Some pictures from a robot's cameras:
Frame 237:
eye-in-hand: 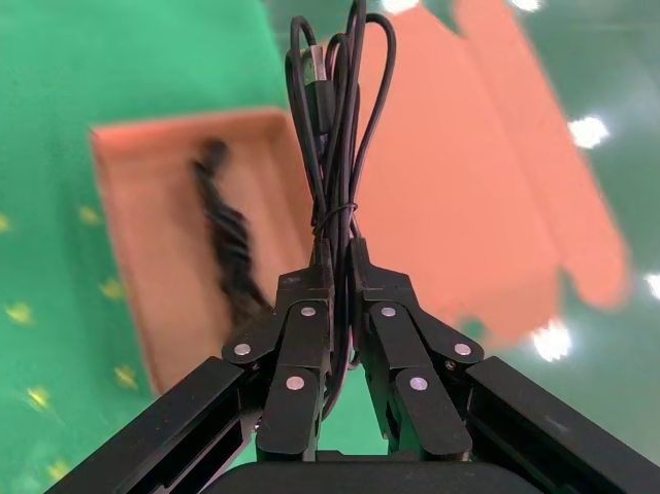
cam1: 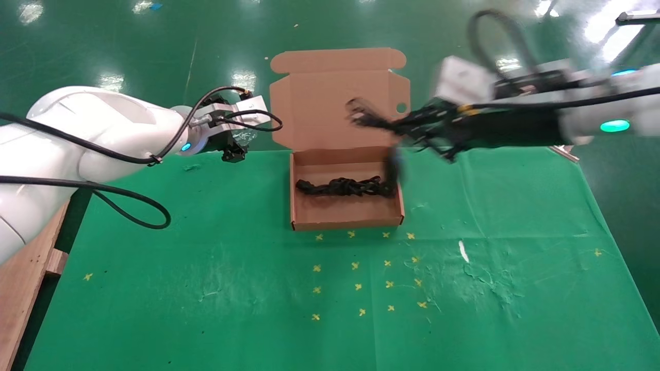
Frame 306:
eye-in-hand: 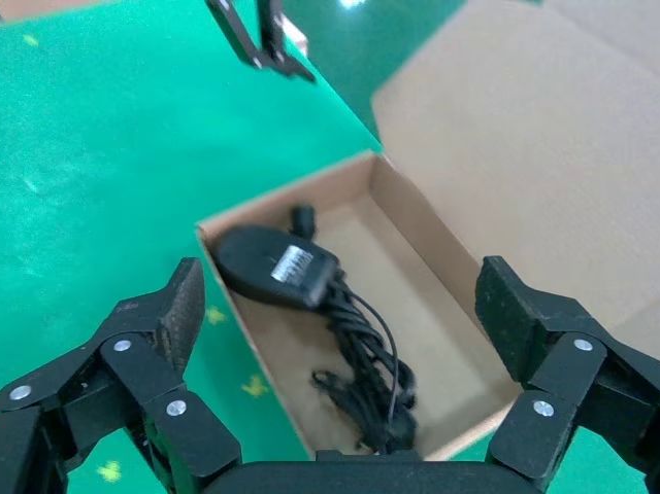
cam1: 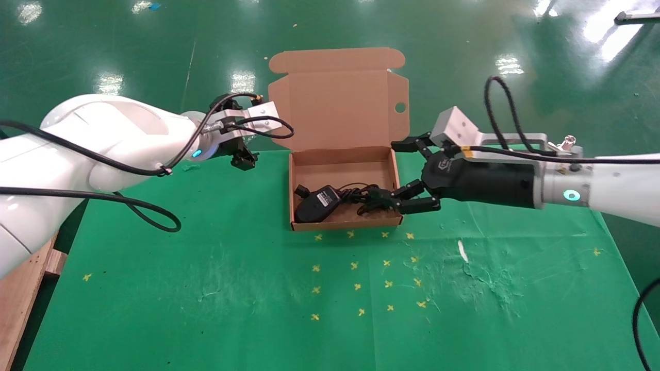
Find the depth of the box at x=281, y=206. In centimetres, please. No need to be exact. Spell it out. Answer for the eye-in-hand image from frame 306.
Forty centimetres.
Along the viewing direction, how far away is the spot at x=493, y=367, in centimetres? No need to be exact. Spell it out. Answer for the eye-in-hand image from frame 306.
Thirty-seven centimetres.
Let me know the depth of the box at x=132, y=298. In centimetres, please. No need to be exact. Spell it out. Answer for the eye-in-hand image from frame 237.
Thirty-eight centimetres.
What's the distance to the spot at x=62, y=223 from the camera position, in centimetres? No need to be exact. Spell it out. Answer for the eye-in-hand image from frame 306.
Forty-one centimetres.
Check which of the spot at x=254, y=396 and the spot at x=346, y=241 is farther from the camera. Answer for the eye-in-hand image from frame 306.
The spot at x=346, y=241.
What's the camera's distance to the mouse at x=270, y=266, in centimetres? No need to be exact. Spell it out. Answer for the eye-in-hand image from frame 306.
Thirty-five centimetres.
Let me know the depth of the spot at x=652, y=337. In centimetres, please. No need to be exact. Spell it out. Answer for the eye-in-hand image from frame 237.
Seventy-one centimetres.
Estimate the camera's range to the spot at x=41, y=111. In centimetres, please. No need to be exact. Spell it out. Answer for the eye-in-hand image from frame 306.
Forty-nine centimetres.
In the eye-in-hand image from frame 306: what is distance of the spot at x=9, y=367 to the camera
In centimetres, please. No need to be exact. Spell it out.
Thirty-three centimetres.
